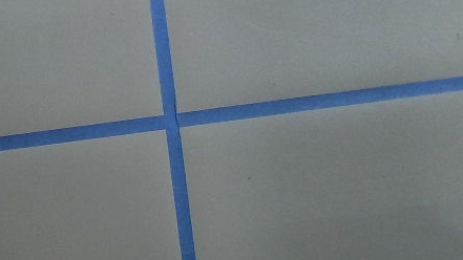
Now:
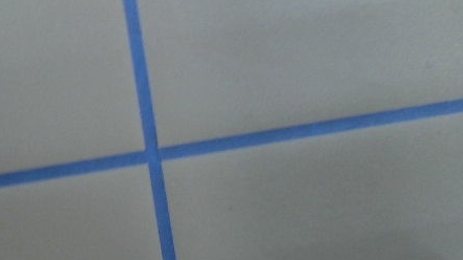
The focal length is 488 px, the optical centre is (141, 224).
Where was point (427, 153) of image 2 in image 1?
[453, 126]
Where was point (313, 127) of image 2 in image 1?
[337, 96]
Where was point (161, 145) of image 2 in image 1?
[179, 110]
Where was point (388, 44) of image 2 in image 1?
[418, 12]
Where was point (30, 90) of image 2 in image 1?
[46, 48]
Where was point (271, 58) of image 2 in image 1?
[297, 22]
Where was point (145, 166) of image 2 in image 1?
[163, 131]
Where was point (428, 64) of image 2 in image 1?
[458, 34]
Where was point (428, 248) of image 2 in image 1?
[450, 224]
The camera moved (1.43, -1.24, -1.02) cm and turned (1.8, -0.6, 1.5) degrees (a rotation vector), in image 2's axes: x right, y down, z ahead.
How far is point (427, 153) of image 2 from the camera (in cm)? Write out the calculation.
Match in image 1: (453, 126)
Lens distortion: small
Corrected for the turn = (453, 126) rotated by (-1.8, 0.6, -1.5) degrees = (456, 133)
Shift in x = 456 − 427 = 29 px
Pixels from centre = 456 − 141 = 315 px
Depth = (focal length × move right − pixels from centre × move ahead) / shift = (488 × 1.43 − 315 × (-1.02)) / 29 = (697.84 − (-321.3)) / 29 = 1019.14 / 29 = 35.1 cm
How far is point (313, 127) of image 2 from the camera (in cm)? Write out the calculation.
Match in image 1: (337, 96)
Lens distortion: small
Corrected for the turn = (337, 96) rotated by (-1.8, 0.6, -1.5) degrees = (338, 107)
Shift in x = 338 − 313 = 25 px
Pixels from centre = 338 − 141 = 197 px
Depth = (focal length × move right − pixels from centre × move ahead) / shift = (488 × 1.43 − 197 × (-1.02)) / 25 = (697.84 − (-200.94)) / 25 = 898.78 / 25 = 36.0 cm
